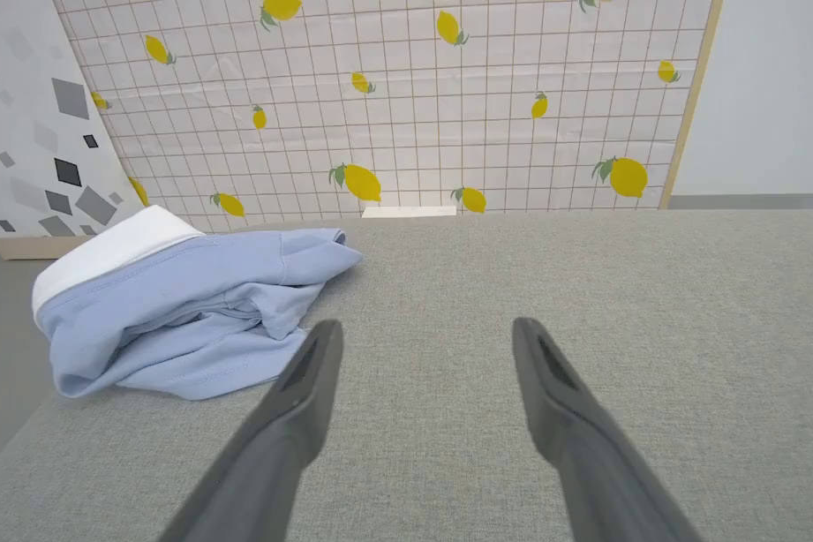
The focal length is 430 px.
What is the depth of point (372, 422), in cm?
26.5
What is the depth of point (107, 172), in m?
1.036
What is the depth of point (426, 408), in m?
0.269
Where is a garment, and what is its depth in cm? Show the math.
Position in the image: (174, 325)
Edge pixels: (33, 300), (309, 306)
Size in pixels = √((309 - 33)² + (306 - 300)²) = 276 px
Real size ≈ 19.2 cm
Depth = focal length × real size / size in pixels = 430 × 19.2 / 276 = 29.9 cm
